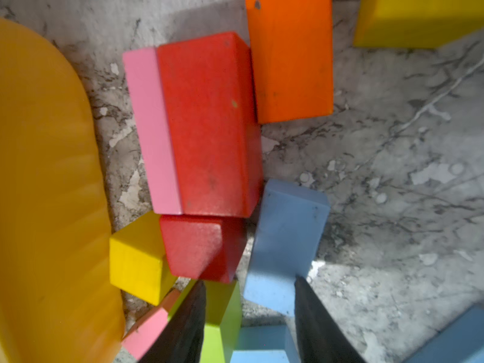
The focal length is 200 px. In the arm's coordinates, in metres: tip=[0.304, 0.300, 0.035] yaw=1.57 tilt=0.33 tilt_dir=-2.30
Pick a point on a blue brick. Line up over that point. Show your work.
Blue brick: at (285, 238)
Going straight down, the gripper lands at: (256, 280)
Error right in the image ~ 0.014 m
Error up in the image ~ 0.025 m
Image right, in the arm's axes = (cos(yaw), sin(yaw)) = (cos(1.57), sin(1.57)) = (0.001, 1.000)
Image up, in the arm's axes = (-sin(yaw), cos(yaw)) = (-1.000, 0.001)
Move = error right * image right + error up * image up = 0.014 * (0.001, 1.000) + 0.025 * (-1.000, 0.001) = (-0.025, 0.014) m
Target = tip + move = (0.304, 0.300) + (-0.025, 0.014) = (0.279, 0.314) m
Distance to move = sqrt((-0.025)**2 + 0.014**2) = 0.029 m
Lined up before moving (within 0.02 m)? 0.029 >= 0.02, so no
